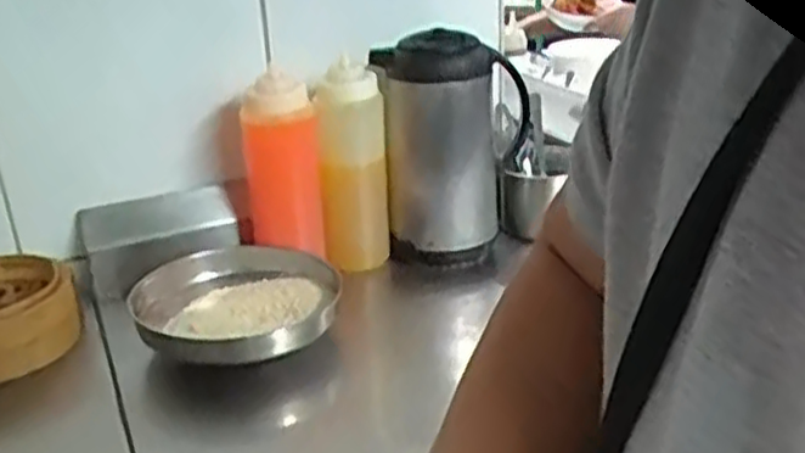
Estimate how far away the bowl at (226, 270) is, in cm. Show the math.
Edges: (127, 304), (337, 304)
Physical span: about 21.4 cm
Apparent span = 337 - 127 = 210 px
Focal length: about 860 px
Depth = focal length * physical span / apparent span = 860 * 21.4 / 210 = 87.6 cm
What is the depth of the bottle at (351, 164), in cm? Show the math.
Edges: (344, 54), (363, 270)
Physical span: about 24.0 cm
Apparent span = sqrt((363 - 344)^2 + (270 - 54)^2) = 217 px
Depth = focal length * physical span / apparent span = 860 * 24.0 / 217 = 95.1 cm
